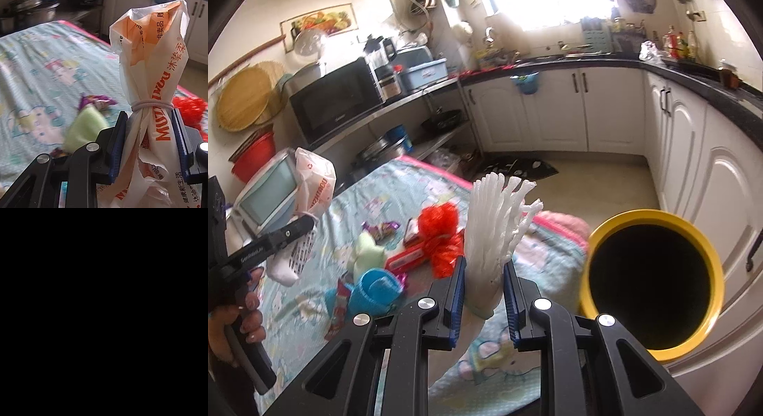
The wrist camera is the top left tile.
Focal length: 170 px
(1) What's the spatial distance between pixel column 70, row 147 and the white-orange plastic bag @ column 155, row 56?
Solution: about 19.6 cm
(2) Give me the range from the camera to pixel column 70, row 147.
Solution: about 24.8 cm
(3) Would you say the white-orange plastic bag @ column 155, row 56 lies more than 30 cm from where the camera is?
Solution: no
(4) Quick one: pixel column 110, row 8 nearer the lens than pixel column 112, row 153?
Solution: no
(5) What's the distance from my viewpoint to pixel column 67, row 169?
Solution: about 7.6 cm
